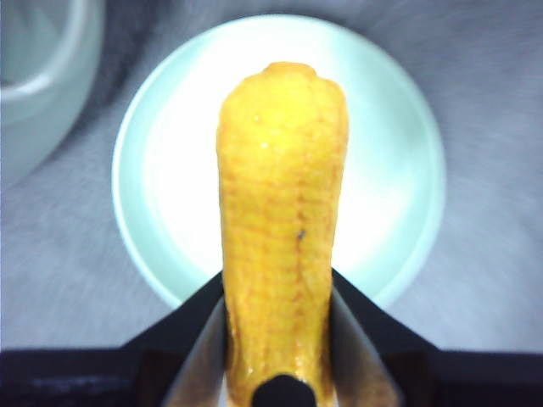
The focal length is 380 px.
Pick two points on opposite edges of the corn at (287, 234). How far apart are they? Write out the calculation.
Actual span ≈ 2.9 cm
Edge pixels: (222, 234), (333, 234)
Span in the image = 333 − 222 = 111 px
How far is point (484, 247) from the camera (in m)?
0.281
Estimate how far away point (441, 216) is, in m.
0.274
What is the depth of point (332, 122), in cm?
9.1
